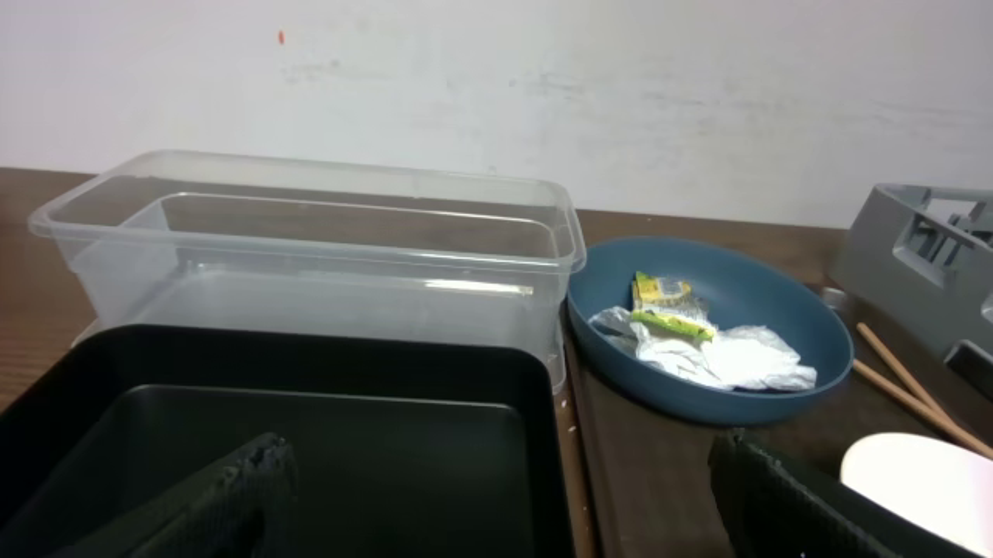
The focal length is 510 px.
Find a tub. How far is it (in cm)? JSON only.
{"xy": [311, 247], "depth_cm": 28.4}
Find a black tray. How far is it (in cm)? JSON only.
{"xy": [311, 434], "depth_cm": 29.4}
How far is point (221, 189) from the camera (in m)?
0.399
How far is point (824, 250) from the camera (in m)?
0.591
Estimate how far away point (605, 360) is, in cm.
32.9
